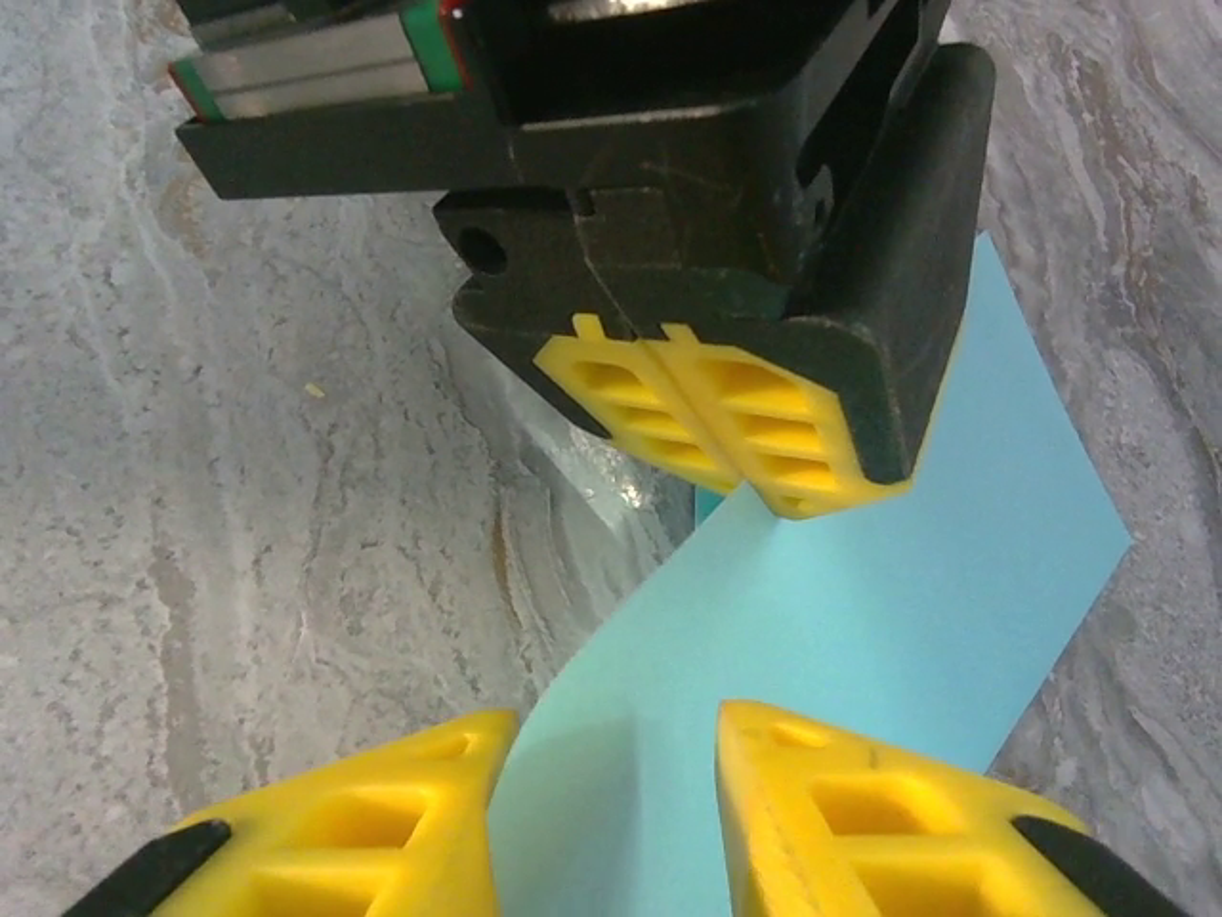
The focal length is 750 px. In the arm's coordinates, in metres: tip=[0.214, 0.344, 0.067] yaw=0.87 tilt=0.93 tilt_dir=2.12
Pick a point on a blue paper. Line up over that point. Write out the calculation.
Blue paper: pixel (909, 619)
Where the gripper would land: (518, 759)
Offset right in the image ≈ 0.079 m
Offset up in the image ≈ 0.026 m
Image right, in the arm's axes = (cos(yaw), sin(yaw)) = (cos(0.87), sin(0.87)) = (0.645, 0.764)
Image up, in the arm's axes = (-sin(yaw), cos(yaw)) = (-0.764, 0.645)
Move = offset right · image right + offset up · image up = 0.079 · (0.645, 0.764) + 0.026 · (-0.764, 0.645) = (0.031, 0.077) m
Goal = tip + move = (0.214, 0.344) + (0.031, 0.077) = (0.245, 0.421) m
Distance to move = √(0.031² + 0.077²) = 0.083 m
Lined up already (within 0.02 m)? 0.083 ≥ 0.02, so no
